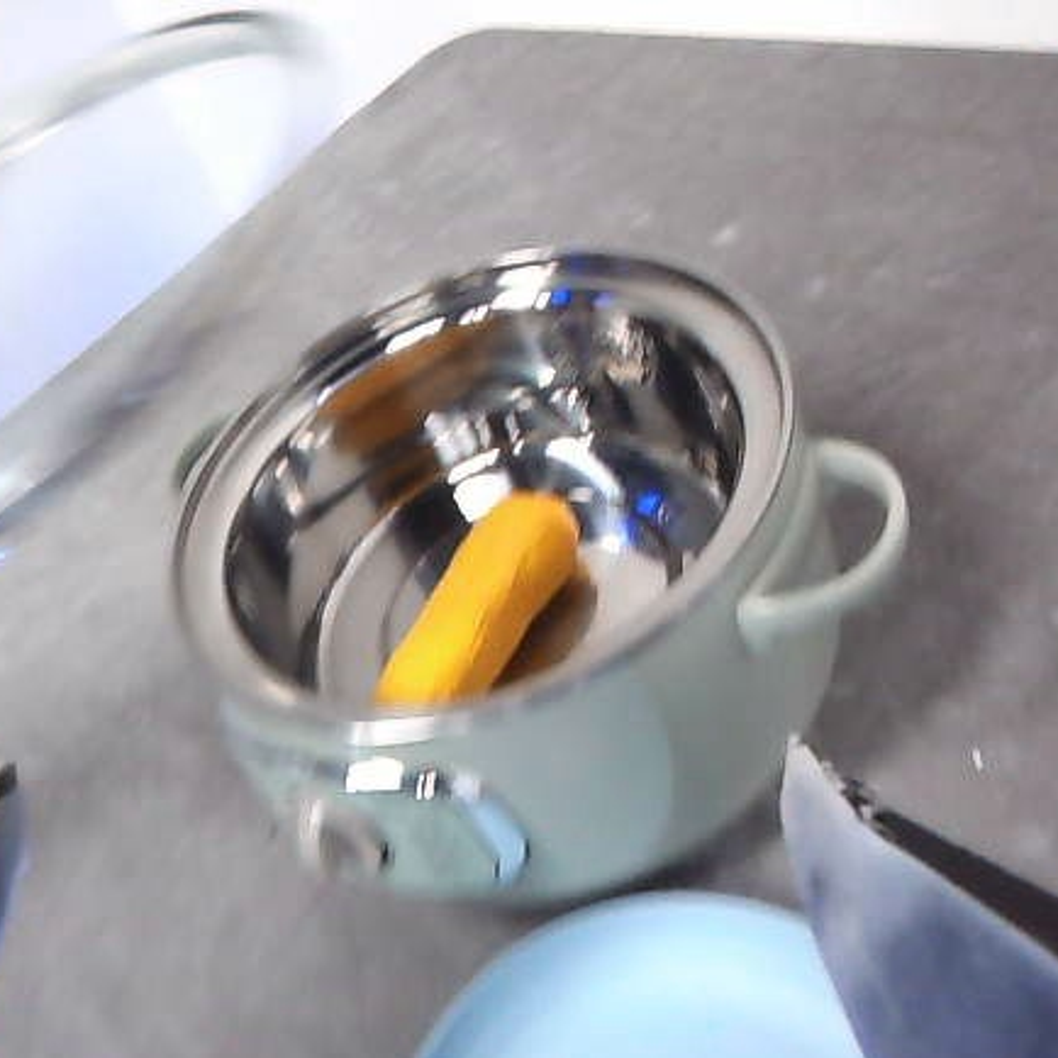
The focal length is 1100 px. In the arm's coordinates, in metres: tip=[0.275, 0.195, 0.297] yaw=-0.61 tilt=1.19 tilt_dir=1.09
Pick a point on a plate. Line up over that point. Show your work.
Plate: at (664, 1029)
Going straight down, the gripper lands: below the picture
Gap right in the picture ≈ 0.003 m
Gap up in the picture ≈ 0.086 m
Picture right, in the arm's axes = (cos(yaw), sin(yaw)) = (cos(-0.61), sin(-0.61)) = (0.820, -0.573)
Picture up, in the arm's axes = (-sin(yaw), cos(yaw)) = (0.573, 0.820)
Move = gap right × picture right + gap up × picture up = 0.003 × (0.820, -0.573) + 0.086 × (0.573, 0.820) = (0.052, 0.069) m
Target = tip + move = (0.275, 0.195) + (0.052, 0.069) = (0.327, 0.264) m
Length of the move = √(0.052² + 0.069²) = 0.086 m
Lined up before the move (within 0.02 m)? 0.086 ≥ 0.02, so no
